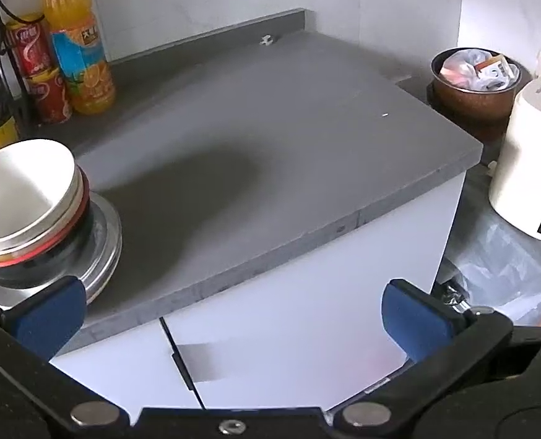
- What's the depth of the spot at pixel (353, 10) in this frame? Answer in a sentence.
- The camera sees the spot at pixel (353, 10) at a depth of 96.4cm.
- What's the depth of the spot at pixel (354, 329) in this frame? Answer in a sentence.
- The camera sees the spot at pixel (354, 329) at a depth of 78.2cm.
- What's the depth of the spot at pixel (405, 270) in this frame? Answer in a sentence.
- The camera sees the spot at pixel (405, 270) at a depth of 72.8cm.
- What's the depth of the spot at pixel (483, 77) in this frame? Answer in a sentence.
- The camera sees the spot at pixel (483, 77) at a depth of 94.7cm.
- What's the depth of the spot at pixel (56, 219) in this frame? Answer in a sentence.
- The camera sees the spot at pixel (56, 219) at a depth of 39.2cm.
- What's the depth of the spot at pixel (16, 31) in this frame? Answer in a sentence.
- The camera sees the spot at pixel (16, 31) at a depth of 60.4cm.
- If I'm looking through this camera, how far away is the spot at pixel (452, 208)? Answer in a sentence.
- The spot at pixel (452, 208) has a depth from the camera of 68.7cm.
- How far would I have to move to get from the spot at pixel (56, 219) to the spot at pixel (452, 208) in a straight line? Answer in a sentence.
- Taking depth into account, the spot at pixel (56, 219) and the spot at pixel (452, 208) are 56.8cm apart.
